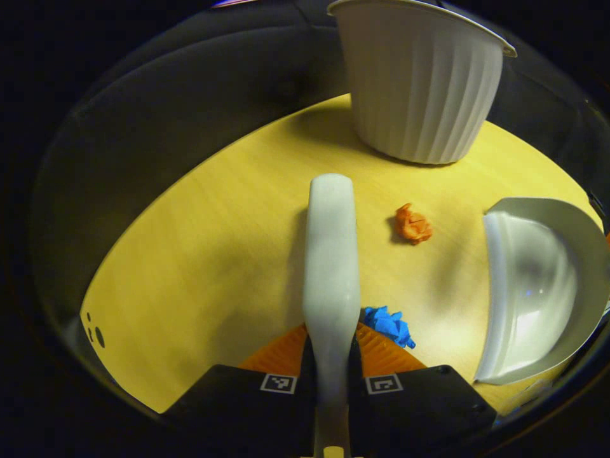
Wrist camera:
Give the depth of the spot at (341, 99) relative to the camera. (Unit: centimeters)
Approximately 32.8 cm
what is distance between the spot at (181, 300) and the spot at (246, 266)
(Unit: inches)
Approximately 3.7 in
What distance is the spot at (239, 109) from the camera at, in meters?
Approximately 0.242 m
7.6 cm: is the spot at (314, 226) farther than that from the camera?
Yes
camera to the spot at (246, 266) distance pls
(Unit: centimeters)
Approximately 19.8 cm
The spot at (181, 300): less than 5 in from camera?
No
